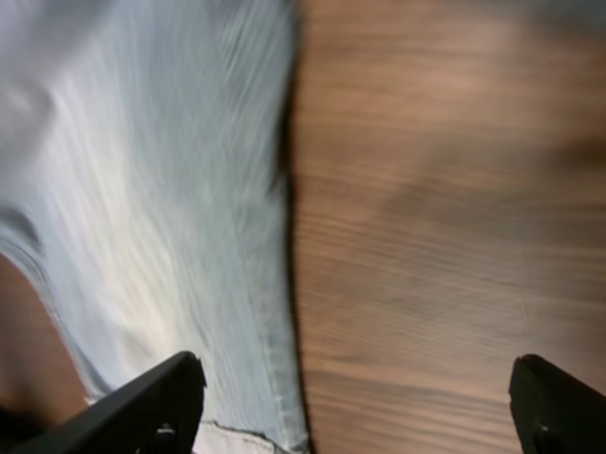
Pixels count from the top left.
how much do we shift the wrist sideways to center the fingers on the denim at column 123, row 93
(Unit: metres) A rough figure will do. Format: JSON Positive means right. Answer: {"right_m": -0.12}
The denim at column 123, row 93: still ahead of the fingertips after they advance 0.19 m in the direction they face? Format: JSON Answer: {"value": false}
